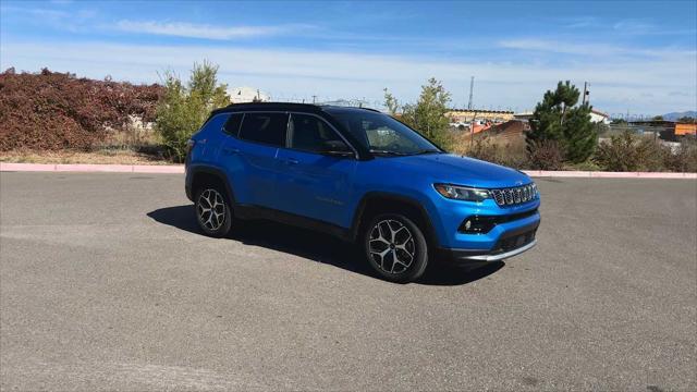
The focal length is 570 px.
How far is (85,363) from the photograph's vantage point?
12.0 ft

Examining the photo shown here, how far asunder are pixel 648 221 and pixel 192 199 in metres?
7.57

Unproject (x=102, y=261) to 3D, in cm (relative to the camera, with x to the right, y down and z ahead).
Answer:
(-259, 69, 599)

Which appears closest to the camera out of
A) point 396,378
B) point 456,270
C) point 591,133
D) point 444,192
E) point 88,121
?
point 396,378

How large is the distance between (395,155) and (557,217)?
5.18m

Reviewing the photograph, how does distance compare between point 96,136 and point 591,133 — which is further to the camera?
point 591,133

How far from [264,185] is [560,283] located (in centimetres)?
332

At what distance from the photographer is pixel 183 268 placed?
582 centimetres

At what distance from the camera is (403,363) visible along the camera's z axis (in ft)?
12.5

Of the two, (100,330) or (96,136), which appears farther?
(96,136)

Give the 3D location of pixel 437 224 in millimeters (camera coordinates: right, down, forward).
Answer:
(794, 258, 5086)

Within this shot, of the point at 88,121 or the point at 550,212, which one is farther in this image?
the point at 88,121

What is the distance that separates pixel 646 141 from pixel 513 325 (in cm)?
1914

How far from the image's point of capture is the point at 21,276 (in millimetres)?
5426

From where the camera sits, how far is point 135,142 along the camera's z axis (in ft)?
58.3

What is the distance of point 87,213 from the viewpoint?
27.8 feet

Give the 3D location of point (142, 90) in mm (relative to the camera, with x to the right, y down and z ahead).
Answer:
(-6145, -3129, 16922)

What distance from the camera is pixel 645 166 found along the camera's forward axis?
66.9 ft

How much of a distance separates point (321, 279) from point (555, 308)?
7.13 feet

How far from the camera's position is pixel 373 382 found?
3.52 m

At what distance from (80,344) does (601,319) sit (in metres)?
4.06

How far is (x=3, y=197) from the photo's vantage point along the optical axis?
9.77 metres

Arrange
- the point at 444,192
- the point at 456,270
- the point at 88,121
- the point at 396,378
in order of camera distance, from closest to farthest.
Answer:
the point at 396,378, the point at 444,192, the point at 456,270, the point at 88,121
